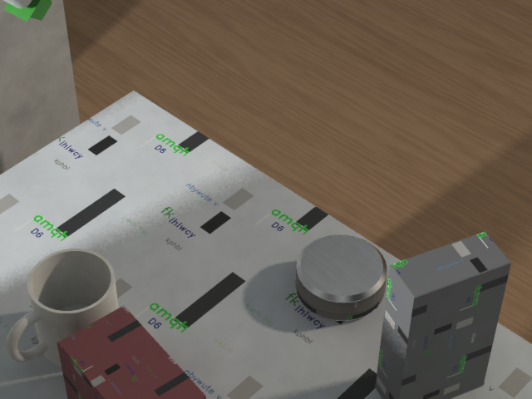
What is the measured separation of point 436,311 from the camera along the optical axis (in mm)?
921

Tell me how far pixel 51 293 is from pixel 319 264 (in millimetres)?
249

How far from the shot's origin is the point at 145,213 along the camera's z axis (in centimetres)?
118.6

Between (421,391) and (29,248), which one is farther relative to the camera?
(29,248)

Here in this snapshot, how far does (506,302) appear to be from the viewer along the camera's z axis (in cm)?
218.7

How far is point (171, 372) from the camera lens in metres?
0.946

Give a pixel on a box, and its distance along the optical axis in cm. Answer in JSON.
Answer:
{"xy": [441, 320], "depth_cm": 93.3}

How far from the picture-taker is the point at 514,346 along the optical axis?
1.068m

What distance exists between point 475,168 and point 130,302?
4.815ft

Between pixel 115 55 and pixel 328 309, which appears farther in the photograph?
pixel 115 55

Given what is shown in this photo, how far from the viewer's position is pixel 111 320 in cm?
98.4

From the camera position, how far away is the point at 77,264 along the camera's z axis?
3.467 ft

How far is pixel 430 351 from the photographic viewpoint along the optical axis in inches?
37.67

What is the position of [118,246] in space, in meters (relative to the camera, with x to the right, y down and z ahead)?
(-0.146, 0.046, 1.153)

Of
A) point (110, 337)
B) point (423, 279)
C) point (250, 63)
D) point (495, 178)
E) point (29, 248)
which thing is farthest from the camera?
point (250, 63)

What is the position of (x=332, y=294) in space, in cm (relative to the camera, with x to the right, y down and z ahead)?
(6.0, 8.7, 106.5)

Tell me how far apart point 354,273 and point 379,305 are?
44mm

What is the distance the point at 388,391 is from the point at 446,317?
0.108 m

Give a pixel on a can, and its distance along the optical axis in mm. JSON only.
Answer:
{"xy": [341, 277], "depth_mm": 1080}
